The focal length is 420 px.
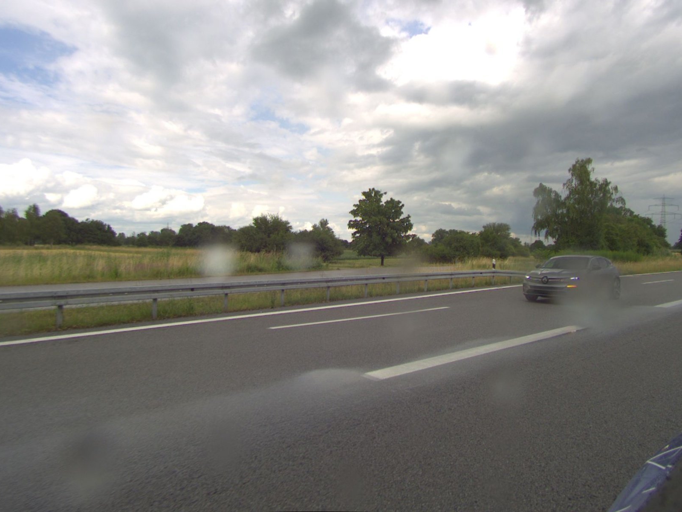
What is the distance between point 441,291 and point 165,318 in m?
11.1

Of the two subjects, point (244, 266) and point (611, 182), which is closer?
point (244, 266)

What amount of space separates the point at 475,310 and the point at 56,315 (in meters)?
10.5

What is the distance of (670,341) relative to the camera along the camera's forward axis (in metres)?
7.50

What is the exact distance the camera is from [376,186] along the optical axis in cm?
5263

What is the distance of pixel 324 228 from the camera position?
72.7 meters

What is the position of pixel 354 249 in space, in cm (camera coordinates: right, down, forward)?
(166, -81, 5285)

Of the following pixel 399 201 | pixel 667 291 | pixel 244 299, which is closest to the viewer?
pixel 244 299

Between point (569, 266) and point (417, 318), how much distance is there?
6960 mm

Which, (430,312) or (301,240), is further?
(301,240)

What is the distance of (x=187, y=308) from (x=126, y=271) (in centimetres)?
994

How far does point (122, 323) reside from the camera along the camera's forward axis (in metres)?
8.87

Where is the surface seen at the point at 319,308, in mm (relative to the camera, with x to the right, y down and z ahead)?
(-592, 1376, 11604)

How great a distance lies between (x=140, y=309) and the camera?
33.2ft

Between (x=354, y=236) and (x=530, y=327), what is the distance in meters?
44.7

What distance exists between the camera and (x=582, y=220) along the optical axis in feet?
252

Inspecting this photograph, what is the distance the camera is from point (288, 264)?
27026mm

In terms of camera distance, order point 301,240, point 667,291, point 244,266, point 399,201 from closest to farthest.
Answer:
point 667,291 < point 244,266 < point 399,201 < point 301,240

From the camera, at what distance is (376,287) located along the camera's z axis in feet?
54.4

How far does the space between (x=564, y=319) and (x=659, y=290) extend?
11.2 metres

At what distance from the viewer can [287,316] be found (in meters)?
10.0

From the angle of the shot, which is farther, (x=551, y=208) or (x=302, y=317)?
(x=551, y=208)

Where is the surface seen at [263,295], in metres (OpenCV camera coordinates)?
(-2.72, 1.31, 14.75)
